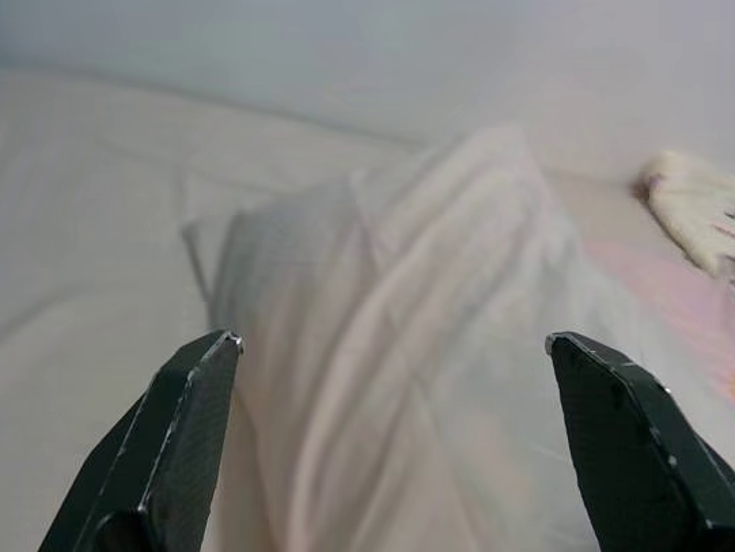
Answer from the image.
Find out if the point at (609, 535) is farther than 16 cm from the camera No
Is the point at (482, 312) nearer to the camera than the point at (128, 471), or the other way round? Of the point at (128, 471) and the point at (482, 312), the one in front from the camera's view is the point at (128, 471).
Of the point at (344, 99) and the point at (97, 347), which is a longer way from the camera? Of the point at (344, 99) and the point at (97, 347), the more distant from the viewpoint is the point at (344, 99).
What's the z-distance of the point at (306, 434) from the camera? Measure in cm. The point at (306, 434) sits 39 cm from the camera.
